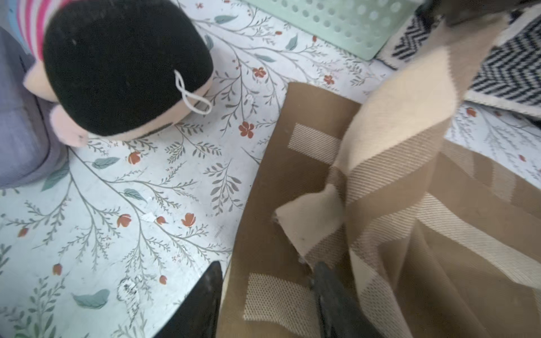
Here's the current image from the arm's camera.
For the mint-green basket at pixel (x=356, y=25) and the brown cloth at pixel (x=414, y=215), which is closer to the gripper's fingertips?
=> The brown cloth
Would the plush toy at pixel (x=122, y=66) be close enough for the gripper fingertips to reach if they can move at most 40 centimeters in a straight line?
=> Yes
